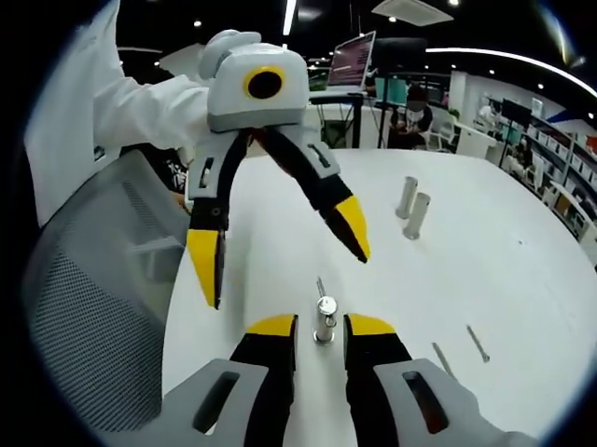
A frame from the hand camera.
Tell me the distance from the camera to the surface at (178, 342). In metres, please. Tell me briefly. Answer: Depth: 0.138 metres.
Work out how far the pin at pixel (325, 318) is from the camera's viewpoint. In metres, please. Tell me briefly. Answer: 0.115 metres.
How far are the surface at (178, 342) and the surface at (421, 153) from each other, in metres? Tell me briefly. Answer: Around 0.772 metres, point to point.
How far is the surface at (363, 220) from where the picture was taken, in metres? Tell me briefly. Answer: Somewhere near 0.141 metres.
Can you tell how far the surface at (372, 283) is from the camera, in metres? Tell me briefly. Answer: Estimated at 0.199 metres.
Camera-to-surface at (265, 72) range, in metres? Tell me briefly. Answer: I'd say 0.091 metres.
